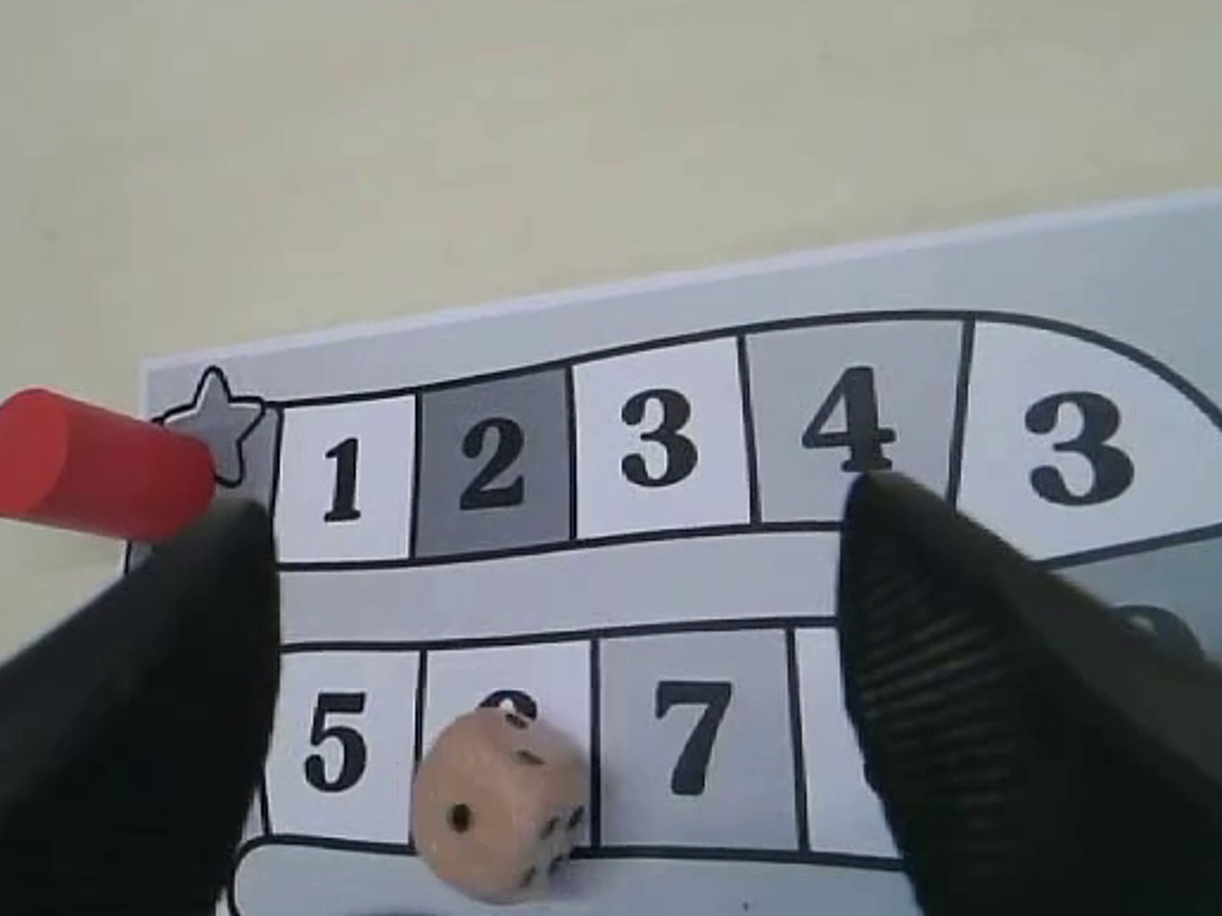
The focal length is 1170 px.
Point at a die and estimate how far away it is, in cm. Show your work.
Pixel: (504, 784)
Endpoints: (418, 769), (573, 840)
Size in the image = sqrt((573 - 418)^2 + (840 - 769)^2) = 170 px
Physical size ≈ 3.7 cm
Distance = focal length * physical size / size in the image = 1170 * 3.7 / 170 = 25.5 cm
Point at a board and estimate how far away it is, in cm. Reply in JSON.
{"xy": [556, 506], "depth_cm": 28.8}
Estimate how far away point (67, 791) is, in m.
0.07
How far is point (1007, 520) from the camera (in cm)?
24.0
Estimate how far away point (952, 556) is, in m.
0.10
